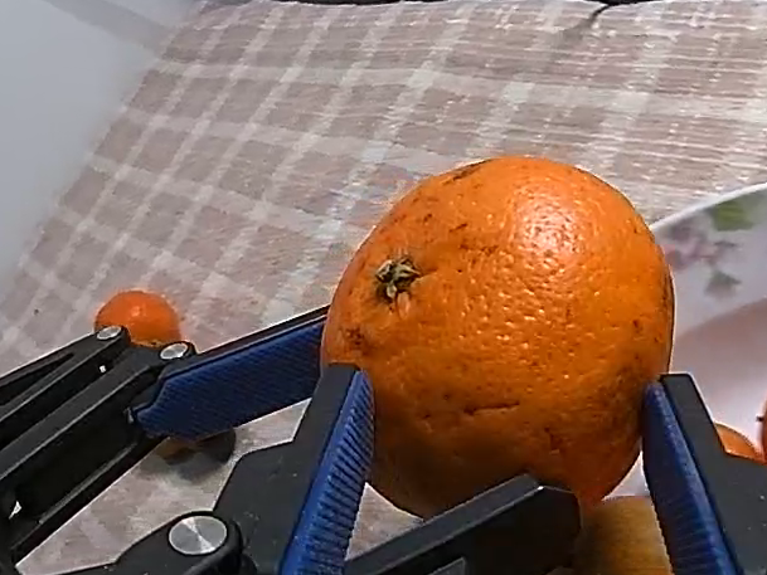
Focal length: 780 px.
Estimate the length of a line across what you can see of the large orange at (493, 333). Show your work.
True span ≈ 6.2 cm
Opposite edges: (322, 347), (672, 320)
Apparent span = sqrt((672 - 322)^2 + (347 - 320)^2) = 351 px
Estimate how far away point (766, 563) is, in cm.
7.4
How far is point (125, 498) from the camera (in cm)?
26.5
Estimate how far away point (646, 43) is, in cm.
28.7
